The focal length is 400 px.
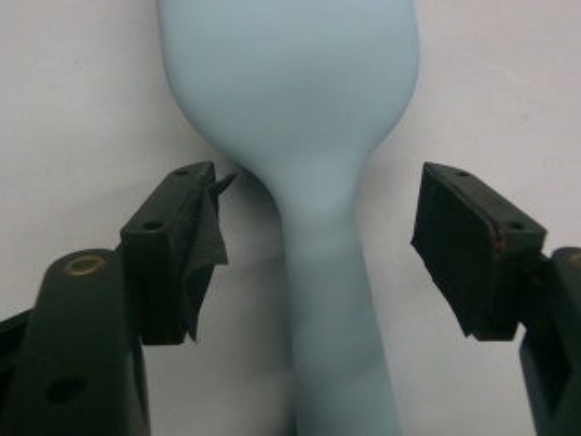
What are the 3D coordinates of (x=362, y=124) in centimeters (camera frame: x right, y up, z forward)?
(1.8, 2.4, 10.0)

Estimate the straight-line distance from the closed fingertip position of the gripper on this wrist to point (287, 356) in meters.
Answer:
0.05

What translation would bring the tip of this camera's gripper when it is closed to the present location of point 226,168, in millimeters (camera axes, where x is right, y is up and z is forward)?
(-29, 12, 27)

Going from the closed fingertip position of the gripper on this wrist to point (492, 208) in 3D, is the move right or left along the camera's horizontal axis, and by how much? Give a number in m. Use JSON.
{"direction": "right", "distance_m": 0.035}

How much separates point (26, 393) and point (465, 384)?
12.1 centimetres

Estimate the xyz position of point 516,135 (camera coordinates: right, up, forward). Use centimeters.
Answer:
(8.2, 3.0, 14.1)

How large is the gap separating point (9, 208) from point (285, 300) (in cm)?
9.4

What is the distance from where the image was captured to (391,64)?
0.10 m

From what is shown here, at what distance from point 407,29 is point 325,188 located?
0.153 feet

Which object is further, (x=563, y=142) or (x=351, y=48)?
(x=563, y=142)

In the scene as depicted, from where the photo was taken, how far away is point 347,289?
0.317ft

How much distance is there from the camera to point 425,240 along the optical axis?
103mm

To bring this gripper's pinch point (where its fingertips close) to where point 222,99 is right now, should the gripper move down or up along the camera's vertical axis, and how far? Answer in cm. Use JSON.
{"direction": "up", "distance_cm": 2.4}

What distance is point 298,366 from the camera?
3.88 inches

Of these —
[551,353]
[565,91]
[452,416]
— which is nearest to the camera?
[551,353]

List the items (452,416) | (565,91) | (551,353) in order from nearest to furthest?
(551,353)
(452,416)
(565,91)

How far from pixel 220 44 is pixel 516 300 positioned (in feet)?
0.28

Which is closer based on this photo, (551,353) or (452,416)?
(551,353)

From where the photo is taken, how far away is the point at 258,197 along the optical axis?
13.3 cm

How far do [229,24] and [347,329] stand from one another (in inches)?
3.09

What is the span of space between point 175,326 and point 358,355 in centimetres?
4.4

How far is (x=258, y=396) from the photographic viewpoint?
12.2 centimetres

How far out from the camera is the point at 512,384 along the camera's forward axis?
0.12 m

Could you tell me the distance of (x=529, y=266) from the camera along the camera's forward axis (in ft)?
0.25

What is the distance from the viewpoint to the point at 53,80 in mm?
137

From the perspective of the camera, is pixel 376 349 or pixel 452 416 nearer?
pixel 376 349

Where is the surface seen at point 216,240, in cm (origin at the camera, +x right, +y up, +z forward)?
(-1.7, -0.5, 9.5)
